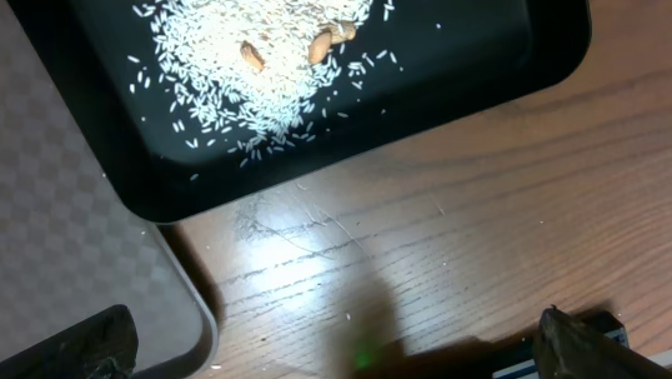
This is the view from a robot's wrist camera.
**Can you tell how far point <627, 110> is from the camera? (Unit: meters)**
0.269 m

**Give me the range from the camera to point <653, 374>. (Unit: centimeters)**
6.7 cm

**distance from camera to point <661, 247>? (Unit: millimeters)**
304 mm

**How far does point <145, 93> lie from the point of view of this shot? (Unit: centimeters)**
25.0 cm

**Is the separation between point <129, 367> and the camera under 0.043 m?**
no

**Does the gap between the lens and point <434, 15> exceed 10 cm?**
yes

